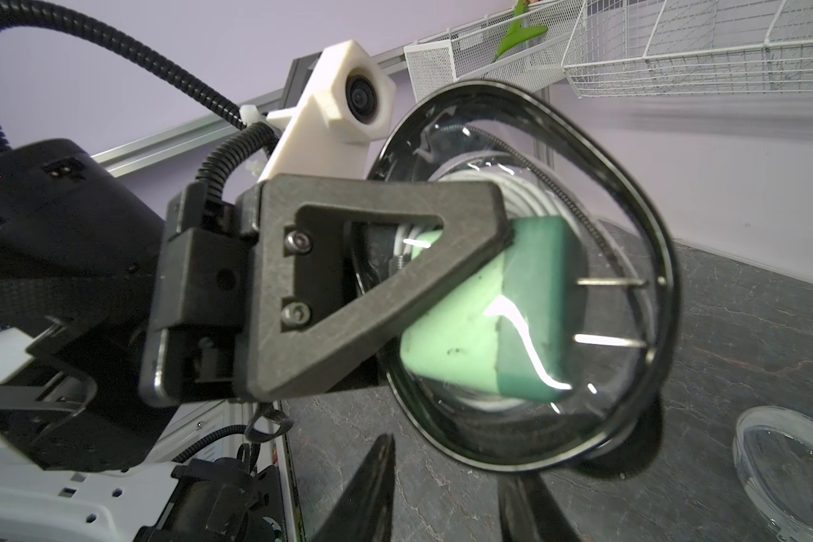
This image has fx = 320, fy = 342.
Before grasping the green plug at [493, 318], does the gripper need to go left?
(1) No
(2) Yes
(1) No
